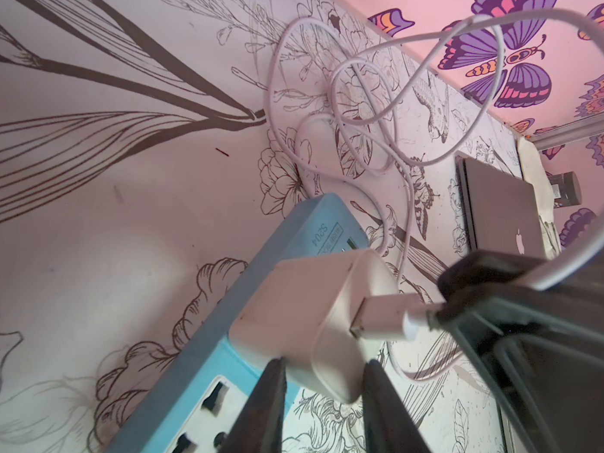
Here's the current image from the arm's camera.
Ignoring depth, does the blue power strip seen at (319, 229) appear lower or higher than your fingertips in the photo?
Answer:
higher
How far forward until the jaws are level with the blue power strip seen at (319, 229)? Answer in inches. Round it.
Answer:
3 inches
